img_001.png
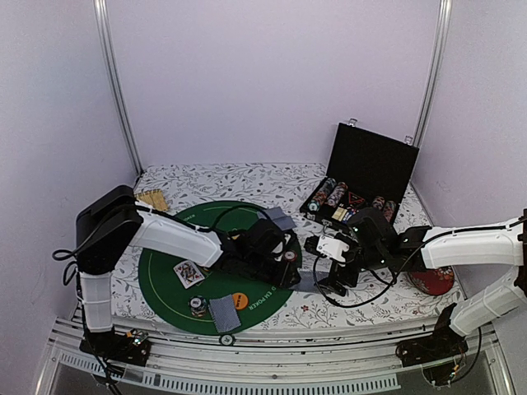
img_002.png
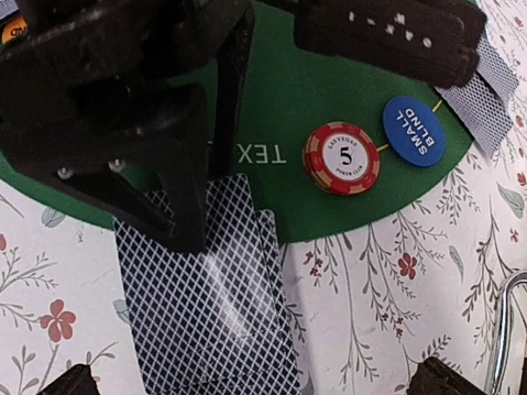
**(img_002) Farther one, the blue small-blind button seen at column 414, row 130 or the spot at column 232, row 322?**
The blue small-blind button seen at column 414, row 130.

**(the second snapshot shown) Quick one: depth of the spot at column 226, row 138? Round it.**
7 inches.

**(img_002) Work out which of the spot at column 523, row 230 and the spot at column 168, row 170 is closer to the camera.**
The spot at column 168, row 170.

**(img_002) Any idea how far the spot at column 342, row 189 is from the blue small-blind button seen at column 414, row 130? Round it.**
3 inches.

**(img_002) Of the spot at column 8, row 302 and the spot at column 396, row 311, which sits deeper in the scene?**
The spot at column 396, row 311.

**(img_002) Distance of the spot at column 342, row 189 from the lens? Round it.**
7 inches.

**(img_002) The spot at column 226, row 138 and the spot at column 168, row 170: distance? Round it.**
3 inches.

